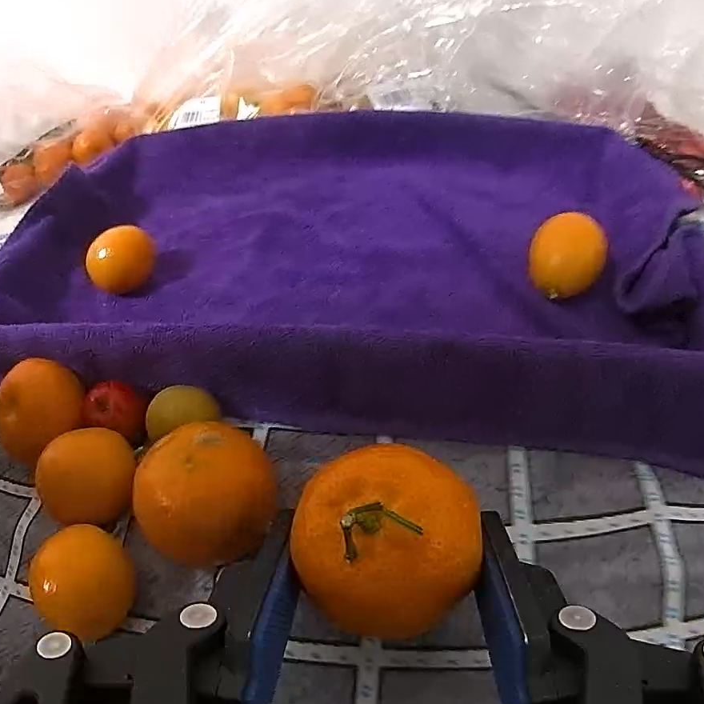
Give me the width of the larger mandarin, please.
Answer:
4.0 cm
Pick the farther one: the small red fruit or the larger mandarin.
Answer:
The small red fruit
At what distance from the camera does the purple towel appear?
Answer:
24.1 cm
